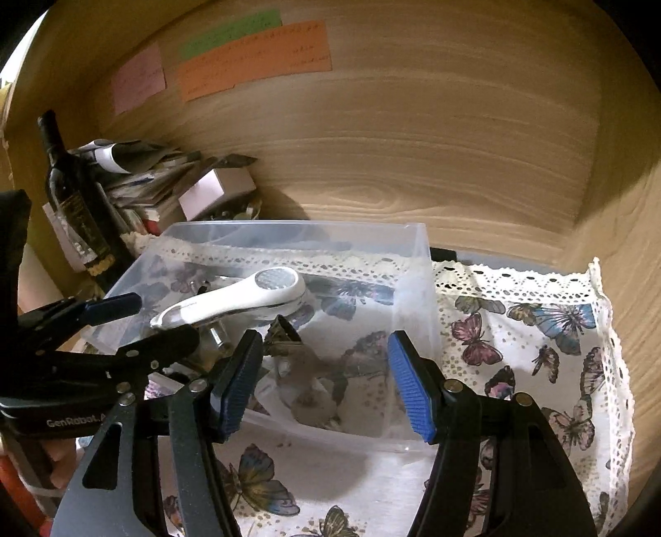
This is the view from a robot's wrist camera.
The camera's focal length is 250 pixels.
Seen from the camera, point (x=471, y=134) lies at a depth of twenty centimetres.
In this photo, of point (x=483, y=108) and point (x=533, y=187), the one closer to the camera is point (x=483, y=108).
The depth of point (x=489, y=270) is twenty-two centimetres.
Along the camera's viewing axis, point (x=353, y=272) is twenty-six centimetres out.
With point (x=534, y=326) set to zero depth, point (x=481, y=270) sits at four centimetres.
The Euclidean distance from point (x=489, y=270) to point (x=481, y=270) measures one centimetre.
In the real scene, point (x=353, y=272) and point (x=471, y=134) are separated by twenty centimetres, point to point.
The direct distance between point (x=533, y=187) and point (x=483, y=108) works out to eleven centimetres.
